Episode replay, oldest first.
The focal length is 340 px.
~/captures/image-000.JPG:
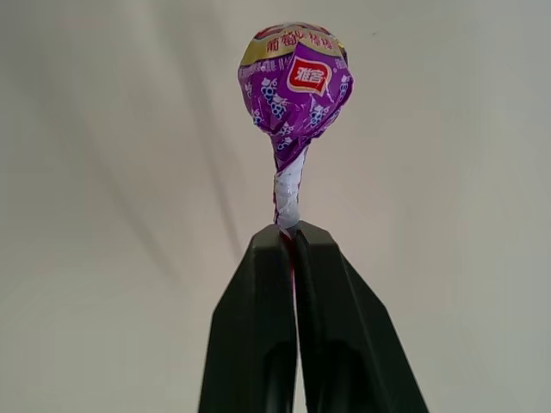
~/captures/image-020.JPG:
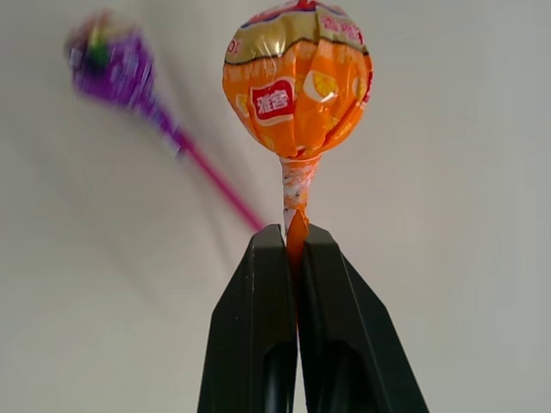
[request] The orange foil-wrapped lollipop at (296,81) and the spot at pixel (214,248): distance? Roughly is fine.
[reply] ~8 centimeters
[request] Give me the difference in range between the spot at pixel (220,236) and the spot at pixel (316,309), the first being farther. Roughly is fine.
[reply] ~8 centimeters
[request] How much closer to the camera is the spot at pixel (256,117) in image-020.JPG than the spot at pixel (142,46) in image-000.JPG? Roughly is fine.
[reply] 6 centimeters
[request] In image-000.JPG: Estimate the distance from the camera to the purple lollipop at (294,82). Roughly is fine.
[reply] ~9 centimeters
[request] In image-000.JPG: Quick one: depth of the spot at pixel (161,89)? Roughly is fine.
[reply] ~15 centimeters
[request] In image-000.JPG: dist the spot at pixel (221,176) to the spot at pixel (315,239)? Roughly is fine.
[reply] ~8 centimeters
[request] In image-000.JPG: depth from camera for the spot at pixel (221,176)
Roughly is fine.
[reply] ~16 centimeters
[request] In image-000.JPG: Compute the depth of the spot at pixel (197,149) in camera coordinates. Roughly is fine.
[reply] ~15 centimeters
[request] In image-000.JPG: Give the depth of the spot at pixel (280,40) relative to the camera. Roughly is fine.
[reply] ~9 centimeters
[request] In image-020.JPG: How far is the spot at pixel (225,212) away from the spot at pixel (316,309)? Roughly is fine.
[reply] ~9 centimeters
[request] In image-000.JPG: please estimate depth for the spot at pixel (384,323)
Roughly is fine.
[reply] ~7 centimeters
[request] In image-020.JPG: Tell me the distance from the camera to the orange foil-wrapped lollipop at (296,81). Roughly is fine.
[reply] ~8 centimeters
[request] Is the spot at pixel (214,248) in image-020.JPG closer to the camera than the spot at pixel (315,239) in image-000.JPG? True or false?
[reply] false
